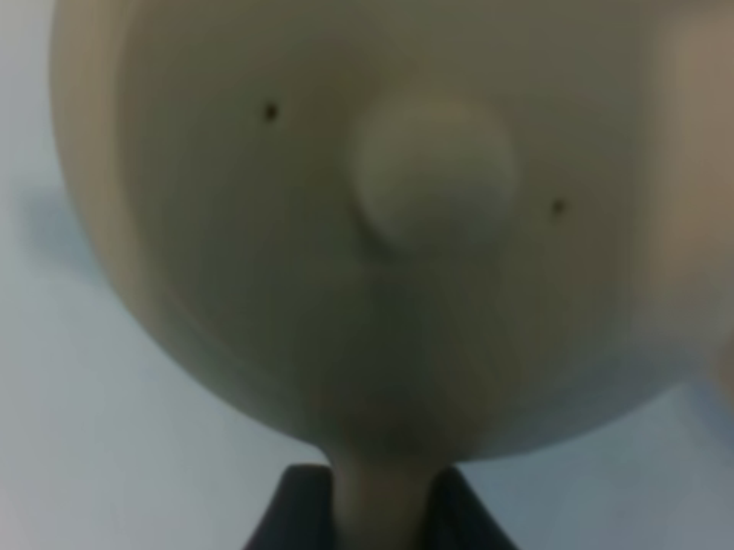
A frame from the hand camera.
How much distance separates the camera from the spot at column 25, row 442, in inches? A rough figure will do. ~12 in
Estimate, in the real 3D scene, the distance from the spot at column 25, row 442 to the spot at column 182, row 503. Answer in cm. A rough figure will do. ~6 cm
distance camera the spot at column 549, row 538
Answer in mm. ~224 mm
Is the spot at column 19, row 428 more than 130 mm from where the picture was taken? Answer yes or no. yes
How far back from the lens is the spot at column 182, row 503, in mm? ~278 mm
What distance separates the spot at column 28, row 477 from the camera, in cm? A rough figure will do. ~31 cm
